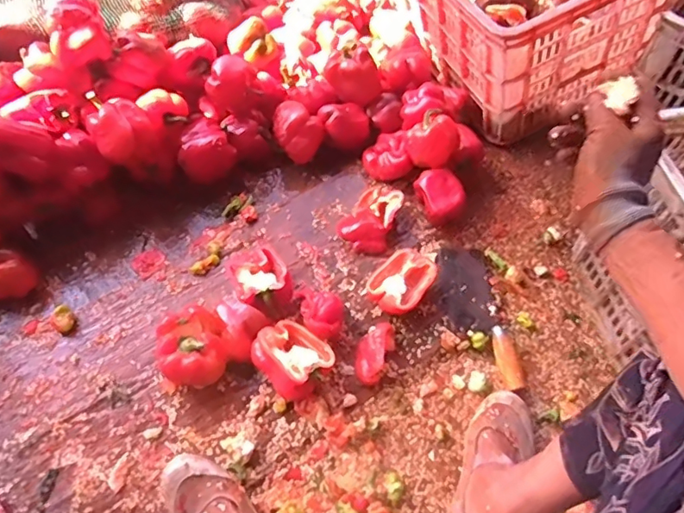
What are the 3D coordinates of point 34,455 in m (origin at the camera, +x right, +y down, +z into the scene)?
(-0.435, 0.282, 0.748)

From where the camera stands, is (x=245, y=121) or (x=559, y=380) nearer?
(x=559, y=380)

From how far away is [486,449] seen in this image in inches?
27.78

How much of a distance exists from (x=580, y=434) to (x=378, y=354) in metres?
0.307

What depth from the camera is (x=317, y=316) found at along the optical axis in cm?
79.8

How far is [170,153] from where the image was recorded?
95.8 centimetres

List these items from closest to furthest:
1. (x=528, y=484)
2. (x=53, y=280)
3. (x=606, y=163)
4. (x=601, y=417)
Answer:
1. (x=606, y=163)
2. (x=601, y=417)
3. (x=528, y=484)
4. (x=53, y=280)

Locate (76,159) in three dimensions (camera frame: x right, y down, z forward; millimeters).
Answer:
(-442, -161, 875)

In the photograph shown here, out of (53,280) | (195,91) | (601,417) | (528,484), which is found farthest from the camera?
(195,91)

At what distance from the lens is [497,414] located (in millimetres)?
761

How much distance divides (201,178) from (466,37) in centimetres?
55.4

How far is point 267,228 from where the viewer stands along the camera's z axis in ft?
3.187

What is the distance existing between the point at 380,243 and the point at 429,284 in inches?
4.77

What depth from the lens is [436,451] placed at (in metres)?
0.772

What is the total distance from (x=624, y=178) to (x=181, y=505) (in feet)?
2.025

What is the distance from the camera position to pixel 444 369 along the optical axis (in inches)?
33.14

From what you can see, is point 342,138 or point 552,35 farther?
point 342,138

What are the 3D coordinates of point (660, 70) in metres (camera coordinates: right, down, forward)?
(0.544, -0.319, 0.937)

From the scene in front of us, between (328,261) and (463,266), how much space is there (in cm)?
23.0

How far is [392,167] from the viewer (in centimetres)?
101.0

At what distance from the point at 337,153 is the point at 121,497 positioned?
27.20 inches

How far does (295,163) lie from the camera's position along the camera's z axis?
3.427 feet

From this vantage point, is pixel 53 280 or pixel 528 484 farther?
pixel 53 280
